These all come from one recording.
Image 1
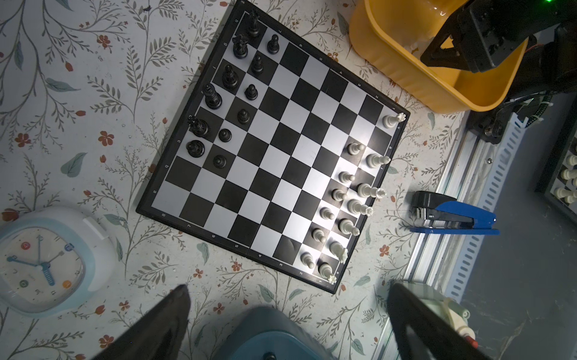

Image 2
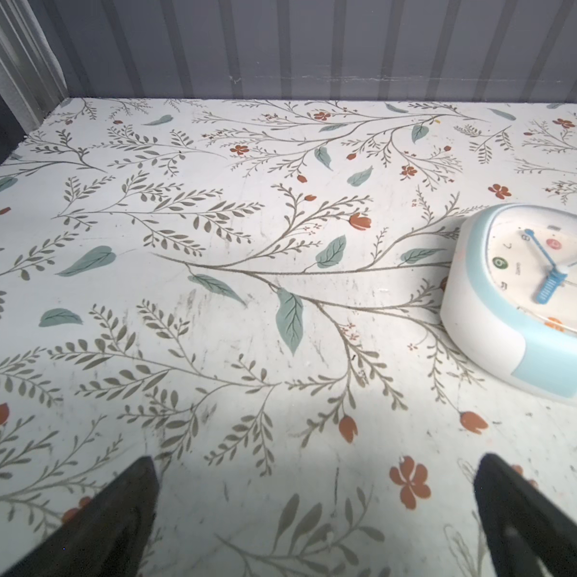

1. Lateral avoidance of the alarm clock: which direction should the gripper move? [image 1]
right
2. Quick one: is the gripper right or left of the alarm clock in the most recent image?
left
